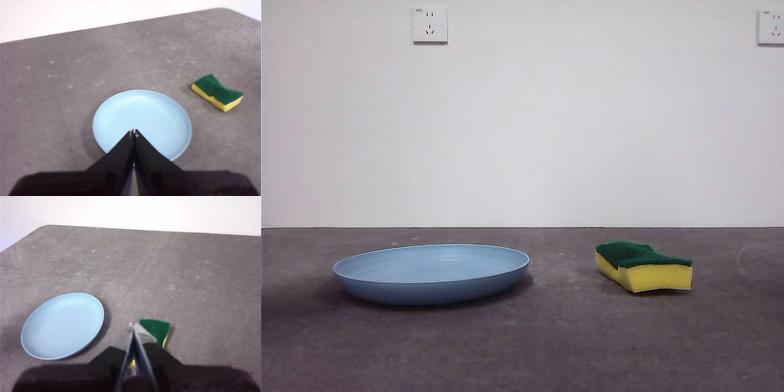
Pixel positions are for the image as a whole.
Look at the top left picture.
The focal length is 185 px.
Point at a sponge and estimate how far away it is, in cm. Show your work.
Location: (217, 92)
Edges: (210, 102), (221, 84)
Size in pixels = sqrt((221 - 210)^2 + (102 - 84)^2) = 21 px
Physical size: about 5.1 cm
Distance from the camera = focal length * physical size / size in pixels = 185 * 5.1 / 21 = 44.9 cm
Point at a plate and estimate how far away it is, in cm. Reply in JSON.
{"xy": [142, 123], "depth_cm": 41.0}
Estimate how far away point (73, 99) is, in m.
0.464
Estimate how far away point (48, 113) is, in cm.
42.7
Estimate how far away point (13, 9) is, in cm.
60.9
